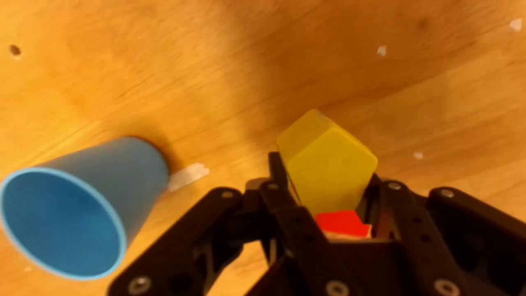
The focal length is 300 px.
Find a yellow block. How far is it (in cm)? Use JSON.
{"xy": [329, 163], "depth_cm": 13.4}
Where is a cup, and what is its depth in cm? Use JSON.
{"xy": [77, 200], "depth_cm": 22.6}
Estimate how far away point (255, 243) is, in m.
0.25
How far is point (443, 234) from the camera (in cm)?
11.7
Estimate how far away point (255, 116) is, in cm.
21.2
